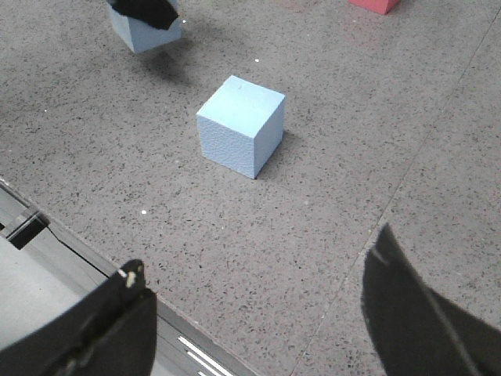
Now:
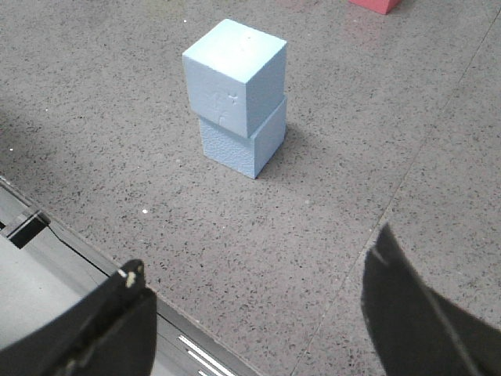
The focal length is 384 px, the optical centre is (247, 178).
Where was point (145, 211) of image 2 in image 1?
[144, 211]
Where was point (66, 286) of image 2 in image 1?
[65, 286]
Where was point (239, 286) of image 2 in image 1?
[238, 287]
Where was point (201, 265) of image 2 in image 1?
[200, 266]
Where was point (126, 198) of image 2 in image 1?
[125, 199]
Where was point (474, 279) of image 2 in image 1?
[474, 280]
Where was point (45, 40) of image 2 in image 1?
[44, 40]
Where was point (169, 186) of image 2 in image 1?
[168, 186]
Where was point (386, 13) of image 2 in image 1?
[385, 13]
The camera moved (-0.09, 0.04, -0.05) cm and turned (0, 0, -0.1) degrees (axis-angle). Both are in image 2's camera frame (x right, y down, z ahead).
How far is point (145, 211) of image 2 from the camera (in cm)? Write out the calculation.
Match in image 1: (144, 211)
Lens distortion: small
Corrected for the turn = (144, 211) rotated by (0, 0, 0.1) degrees = (144, 211)
Disparity in x = 144 - 145 = -1 px, too small to triangulate
Estimated depth ~ 35.0 cm
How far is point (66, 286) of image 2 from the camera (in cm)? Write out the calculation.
Match in image 1: (65, 286)
Lens distortion: small
Corrected for the turn = (65, 286) rotated by (0, 0, 0.1) degrees = (65, 286)
Disparity in x = 65 - 66 = -1 px, too small to triangulate
Estimated depth ~ 118.3 cm
